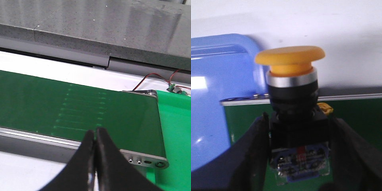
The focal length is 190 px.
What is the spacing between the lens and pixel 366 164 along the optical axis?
7.1cm

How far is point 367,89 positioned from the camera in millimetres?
254

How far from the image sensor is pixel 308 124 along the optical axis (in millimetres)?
112

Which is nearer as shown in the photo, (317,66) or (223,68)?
(317,66)

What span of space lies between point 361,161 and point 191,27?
311 mm

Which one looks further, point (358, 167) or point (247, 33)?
point (247, 33)

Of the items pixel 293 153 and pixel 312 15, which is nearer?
pixel 293 153

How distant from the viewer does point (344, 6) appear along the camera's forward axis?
0.24 meters

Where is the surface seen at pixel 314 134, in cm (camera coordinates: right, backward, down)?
(1.6, -11.4, 2.3)

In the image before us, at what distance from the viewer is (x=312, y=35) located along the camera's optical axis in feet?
0.85

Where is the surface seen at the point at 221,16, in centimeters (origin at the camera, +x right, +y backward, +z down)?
(-9.4, -28.7, -11.5)

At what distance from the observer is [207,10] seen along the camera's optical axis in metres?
0.29

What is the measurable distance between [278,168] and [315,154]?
0.079 feet

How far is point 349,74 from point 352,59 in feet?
0.07

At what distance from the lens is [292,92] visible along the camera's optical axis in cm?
10.6

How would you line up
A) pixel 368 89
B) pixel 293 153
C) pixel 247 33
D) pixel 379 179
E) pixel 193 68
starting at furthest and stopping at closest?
pixel 193 68, pixel 247 33, pixel 368 89, pixel 293 153, pixel 379 179

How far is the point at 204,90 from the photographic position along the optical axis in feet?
1.03

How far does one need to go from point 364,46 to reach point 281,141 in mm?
190

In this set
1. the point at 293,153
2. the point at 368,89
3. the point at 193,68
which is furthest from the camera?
the point at 193,68

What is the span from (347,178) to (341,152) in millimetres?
12

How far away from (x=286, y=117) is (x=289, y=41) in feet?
0.59

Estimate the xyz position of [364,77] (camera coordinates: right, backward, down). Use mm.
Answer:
(103, -252, -23)

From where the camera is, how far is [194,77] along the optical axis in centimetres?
31.3
